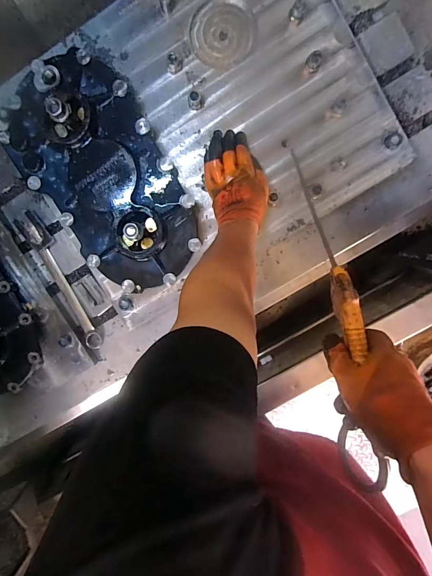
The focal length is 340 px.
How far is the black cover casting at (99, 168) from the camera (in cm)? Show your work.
Edge pixels: (40, 64), (164, 282)
True size ~ 40.9 cm
Size in pixels = sqrt((164 - 40)**2 + (282 - 64)**2) = 251 px
Depth = focal length * true size / size in pixels = 340 * 40.9 / 251 = 55.4 cm
